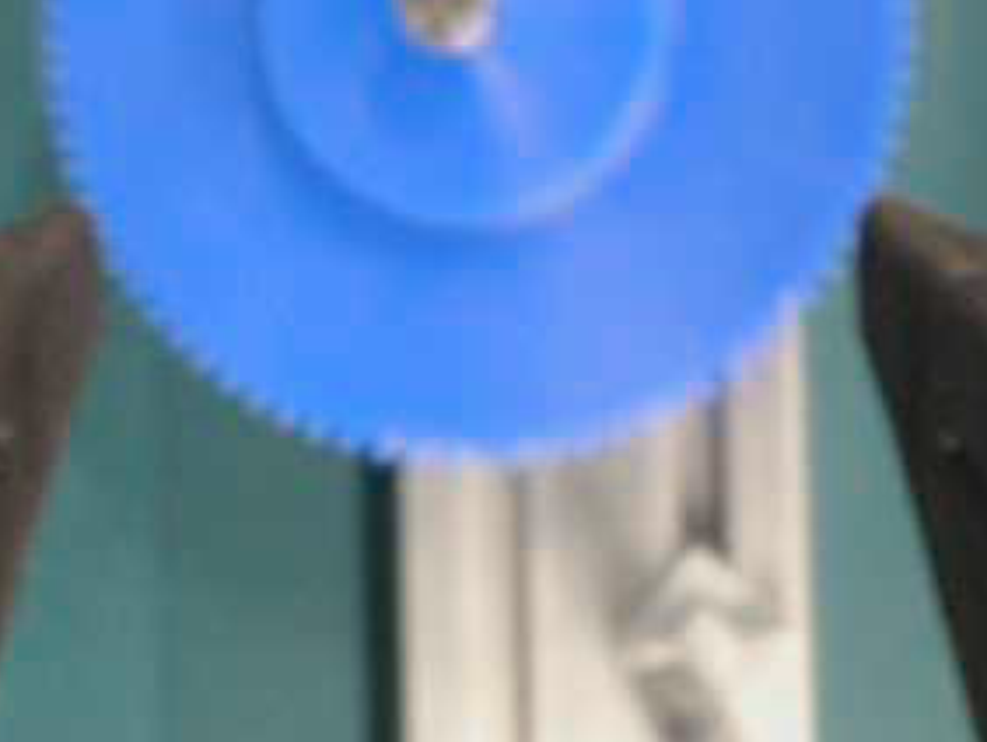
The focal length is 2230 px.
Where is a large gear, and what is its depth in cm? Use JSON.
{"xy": [484, 8], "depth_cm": 29.1}
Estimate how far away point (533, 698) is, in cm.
34.0
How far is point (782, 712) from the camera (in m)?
0.33
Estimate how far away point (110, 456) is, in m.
0.38
